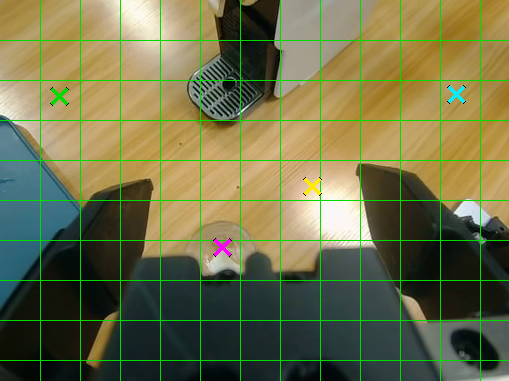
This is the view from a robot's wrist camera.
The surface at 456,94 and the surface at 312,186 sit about 26.8 cm from each other.
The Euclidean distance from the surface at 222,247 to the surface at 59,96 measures 30.5 cm.
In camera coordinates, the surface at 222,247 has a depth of 32.9 cm.
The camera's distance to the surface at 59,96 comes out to 36.4 cm.
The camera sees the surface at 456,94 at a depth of 40.4 cm.
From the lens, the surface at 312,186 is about 35.6 cm away.
